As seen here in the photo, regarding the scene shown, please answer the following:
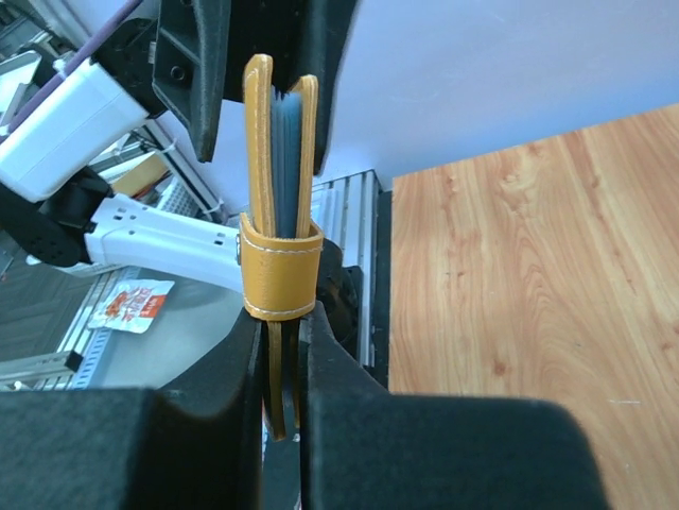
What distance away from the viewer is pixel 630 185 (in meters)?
0.550

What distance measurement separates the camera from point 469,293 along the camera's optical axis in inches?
21.10

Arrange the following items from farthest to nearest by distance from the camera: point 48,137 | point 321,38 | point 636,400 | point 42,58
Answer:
point 42,58, point 636,400, point 48,137, point 321,38

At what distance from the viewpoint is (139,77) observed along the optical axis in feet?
0.978

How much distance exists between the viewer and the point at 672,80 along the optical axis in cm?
61.2

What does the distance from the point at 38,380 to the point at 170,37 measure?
0.760m

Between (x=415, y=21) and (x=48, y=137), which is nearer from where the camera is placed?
(x=48, y=137)

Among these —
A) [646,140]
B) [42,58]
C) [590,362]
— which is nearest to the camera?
[590,362]

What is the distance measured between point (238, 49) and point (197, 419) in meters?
0.183

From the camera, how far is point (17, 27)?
144.15 inches

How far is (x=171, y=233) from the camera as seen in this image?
44.8 cm

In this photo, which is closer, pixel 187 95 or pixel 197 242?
pixel 187 95

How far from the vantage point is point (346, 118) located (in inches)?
27.46

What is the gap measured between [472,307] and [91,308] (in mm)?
675

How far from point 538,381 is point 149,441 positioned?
463 millimetres

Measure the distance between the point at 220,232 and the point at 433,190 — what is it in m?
0.341

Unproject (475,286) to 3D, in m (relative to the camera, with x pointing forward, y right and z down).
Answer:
(0.540, 0.156, 0.036)

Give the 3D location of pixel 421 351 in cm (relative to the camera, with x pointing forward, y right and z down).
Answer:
(51.1, 8.9, 10.6)

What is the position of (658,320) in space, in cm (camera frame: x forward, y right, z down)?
(44.0, 29.3, 6.0)

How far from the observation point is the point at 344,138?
0.724 meters

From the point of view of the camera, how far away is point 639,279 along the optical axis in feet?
1.547

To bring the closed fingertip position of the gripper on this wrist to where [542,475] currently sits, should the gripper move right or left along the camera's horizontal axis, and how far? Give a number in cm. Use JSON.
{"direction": "right", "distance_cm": 3.0}

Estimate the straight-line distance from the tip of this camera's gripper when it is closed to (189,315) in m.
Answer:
0.602

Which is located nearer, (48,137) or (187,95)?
(187,95)

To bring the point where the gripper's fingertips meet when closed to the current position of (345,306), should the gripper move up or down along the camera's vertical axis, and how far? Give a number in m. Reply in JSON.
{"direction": "down", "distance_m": 0.041}

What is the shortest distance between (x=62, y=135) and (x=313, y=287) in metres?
0.323

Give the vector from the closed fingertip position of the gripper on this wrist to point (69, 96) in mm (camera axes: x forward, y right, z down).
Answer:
(167, -180, -134)
